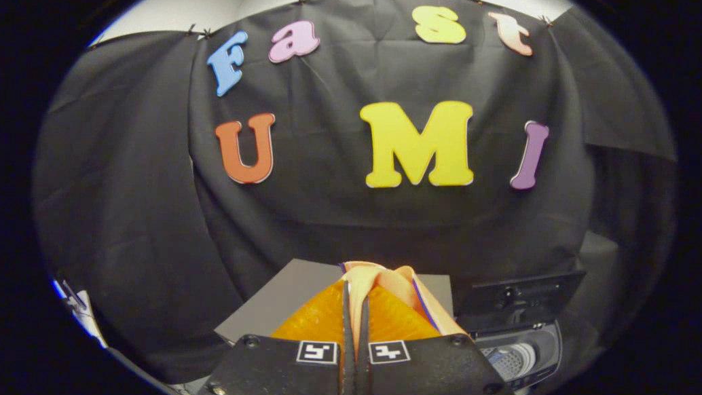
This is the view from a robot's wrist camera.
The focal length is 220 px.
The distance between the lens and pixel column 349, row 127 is 68.4 cm.
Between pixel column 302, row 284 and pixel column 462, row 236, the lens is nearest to pixel column 302, row 284.
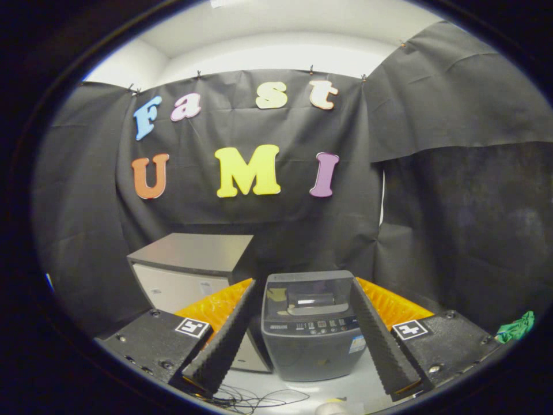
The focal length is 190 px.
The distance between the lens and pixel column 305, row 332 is 43.3 cm.
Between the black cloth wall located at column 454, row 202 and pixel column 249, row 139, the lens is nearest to the black cloth wall located at column 454, row 202.
